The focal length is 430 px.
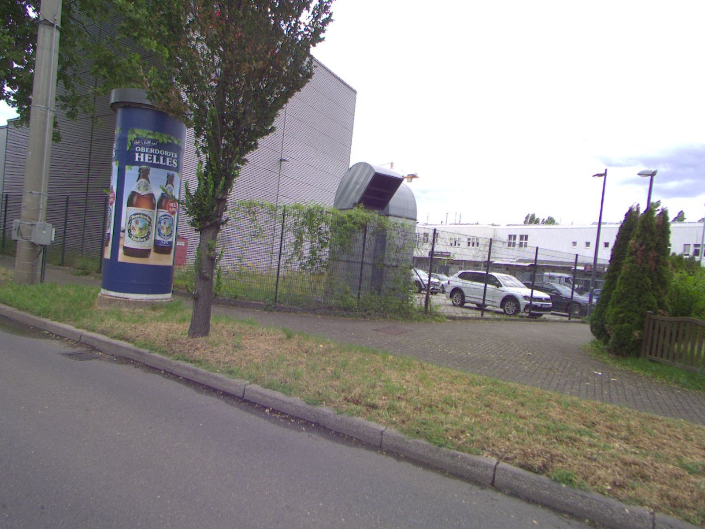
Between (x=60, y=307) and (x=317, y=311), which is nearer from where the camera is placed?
(x=60, y=307)

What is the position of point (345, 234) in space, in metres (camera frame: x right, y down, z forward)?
(-0.20, -0.78, 11.62)

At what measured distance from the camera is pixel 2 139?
2601cm

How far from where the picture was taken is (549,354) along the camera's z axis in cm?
970

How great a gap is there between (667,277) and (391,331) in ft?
20.0

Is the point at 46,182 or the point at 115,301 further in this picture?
the point at 46,182

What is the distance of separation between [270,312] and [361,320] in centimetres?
237

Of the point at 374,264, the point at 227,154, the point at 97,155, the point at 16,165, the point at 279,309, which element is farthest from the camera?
the point at 16,165

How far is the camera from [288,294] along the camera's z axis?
523 inches

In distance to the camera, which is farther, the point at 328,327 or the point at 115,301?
the point at 328,327

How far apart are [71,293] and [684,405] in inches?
457

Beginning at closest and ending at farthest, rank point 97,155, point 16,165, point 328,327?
point 328,327, point 97,155, point 16,165

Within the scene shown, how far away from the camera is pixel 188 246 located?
18372mm

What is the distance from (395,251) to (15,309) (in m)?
8.95

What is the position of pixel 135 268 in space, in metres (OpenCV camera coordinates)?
(-4.28, 0.08, 8.44)

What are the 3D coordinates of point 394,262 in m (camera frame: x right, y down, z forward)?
(1.18, -0.07, 12.42)

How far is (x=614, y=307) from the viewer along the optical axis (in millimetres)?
10199

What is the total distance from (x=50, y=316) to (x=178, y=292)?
470 cm

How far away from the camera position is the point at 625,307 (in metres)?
9.85

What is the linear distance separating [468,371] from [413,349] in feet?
6.26

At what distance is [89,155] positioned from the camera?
2027cm

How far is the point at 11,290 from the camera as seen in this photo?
8908mm

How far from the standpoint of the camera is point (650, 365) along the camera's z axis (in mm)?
8811
